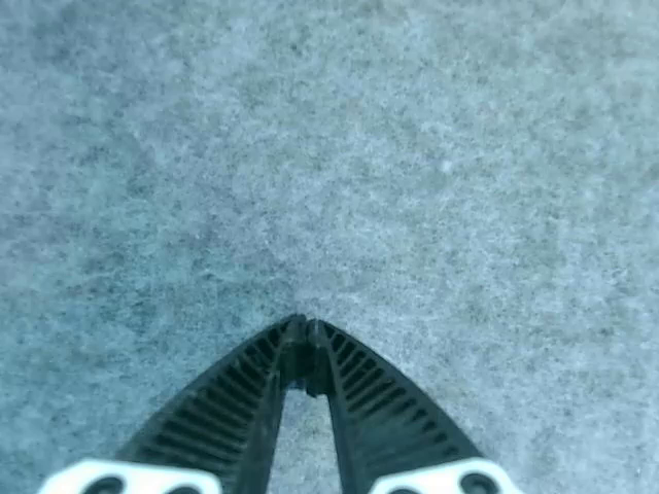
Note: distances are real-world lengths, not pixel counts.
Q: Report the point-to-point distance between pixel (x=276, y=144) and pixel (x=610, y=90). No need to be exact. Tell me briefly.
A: From pixel (x=276, y=144) to pixel (x=610, y=90) it is 11 centimeters.
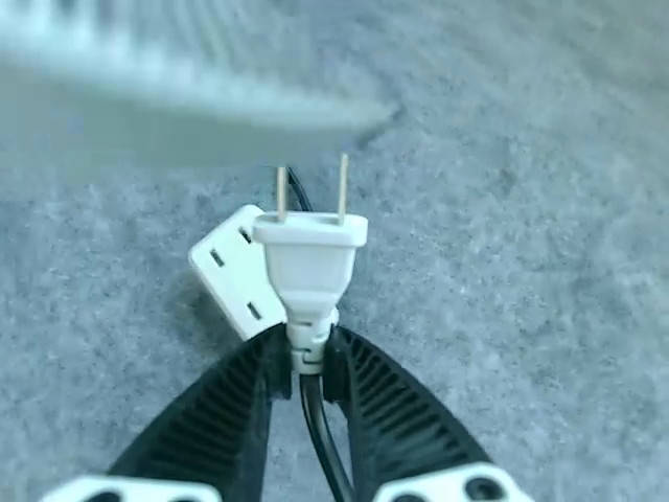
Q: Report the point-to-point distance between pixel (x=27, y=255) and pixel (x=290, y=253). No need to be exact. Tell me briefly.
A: From pixel (x=27, y=255) to pixel (x=290, y=253) it is 12 centimeters.
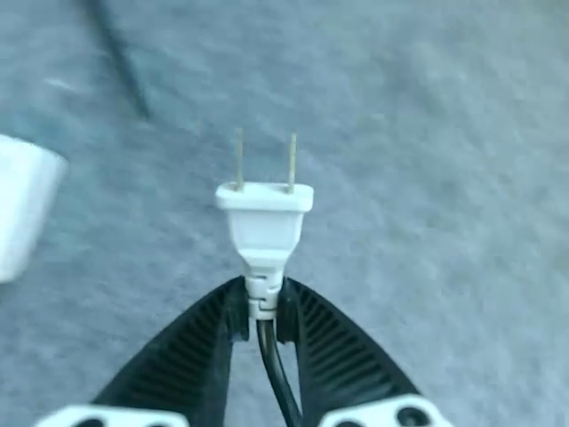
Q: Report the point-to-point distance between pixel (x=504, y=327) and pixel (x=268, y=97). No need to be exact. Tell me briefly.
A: From pixel (x=504, y=327) to pixel (x=268, y=97) it is 13 centimeters.
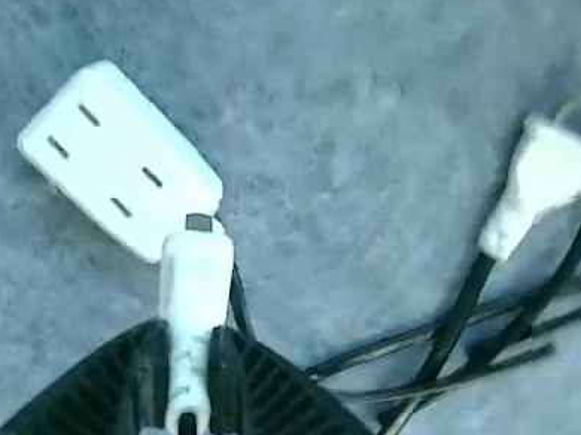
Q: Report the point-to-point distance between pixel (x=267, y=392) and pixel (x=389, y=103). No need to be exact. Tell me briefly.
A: From pixel (x=267, y=392) to pixel (x=389, y=103) it is 10 centimeters.
